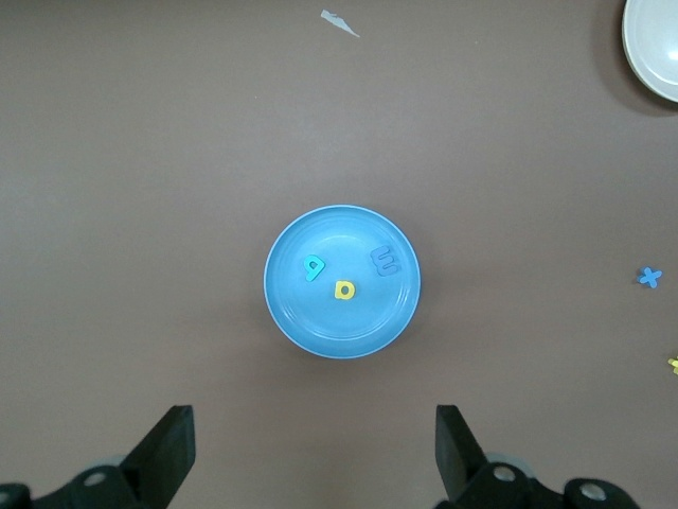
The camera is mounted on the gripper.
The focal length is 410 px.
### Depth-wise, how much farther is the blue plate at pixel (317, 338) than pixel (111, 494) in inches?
17.3

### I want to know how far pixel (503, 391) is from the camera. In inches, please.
22.1

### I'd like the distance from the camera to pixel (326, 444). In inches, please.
22.4

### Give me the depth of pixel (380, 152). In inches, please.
20.6

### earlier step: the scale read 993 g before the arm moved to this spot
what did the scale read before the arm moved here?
the scale read 993 g.

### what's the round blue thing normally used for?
it's a plate, normally used for serving or holding food.

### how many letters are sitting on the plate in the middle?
three letters

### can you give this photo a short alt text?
toy letters on a blue plate, seen from above

